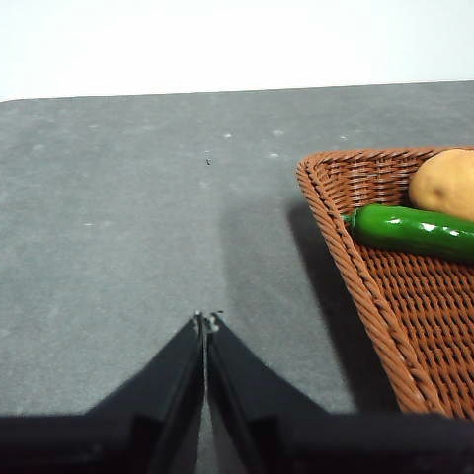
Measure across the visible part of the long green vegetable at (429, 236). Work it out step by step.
Physical size ≈ 3.0 cm
Edge pixels: (426, 254), (435, 212)
Size in pixels = √((435 - 426)² + (254 - 212)²) = 43 px
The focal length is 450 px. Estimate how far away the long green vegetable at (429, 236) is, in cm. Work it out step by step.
Depth = focal length × physical size / size in pixels = 450 × 3.0 / 43 = 31.4 cm
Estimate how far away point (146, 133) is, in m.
0.588
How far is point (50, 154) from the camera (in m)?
0.541
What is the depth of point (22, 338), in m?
0.293
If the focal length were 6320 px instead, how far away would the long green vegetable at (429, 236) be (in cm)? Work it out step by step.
Depth = focal length × physical size / size in pixels = 6320 × 3.0 / 43 = 440.9 cm
